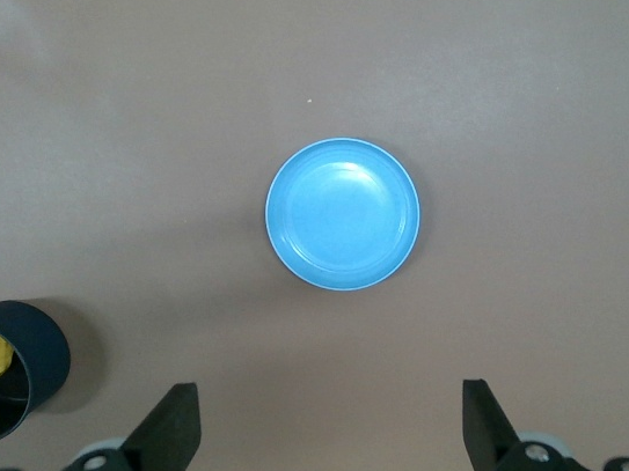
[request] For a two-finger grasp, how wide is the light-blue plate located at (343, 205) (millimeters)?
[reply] Roughly 195mm.
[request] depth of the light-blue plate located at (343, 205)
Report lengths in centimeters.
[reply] It's roughly 58.4cm from the lens.
